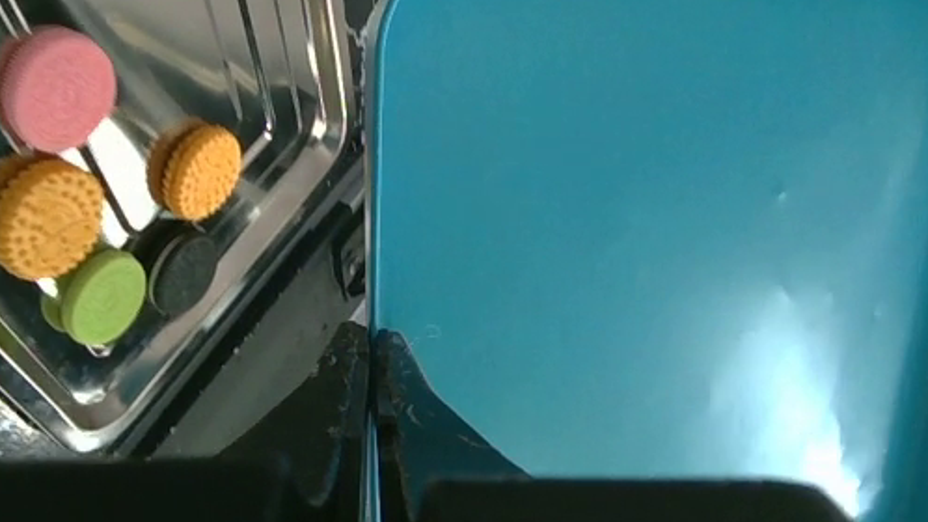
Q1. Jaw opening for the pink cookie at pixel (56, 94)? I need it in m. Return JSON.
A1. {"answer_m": 0.042}

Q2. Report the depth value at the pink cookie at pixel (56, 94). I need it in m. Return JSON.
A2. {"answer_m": 0.261}

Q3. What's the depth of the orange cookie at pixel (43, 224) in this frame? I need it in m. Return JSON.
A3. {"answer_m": 0.273}

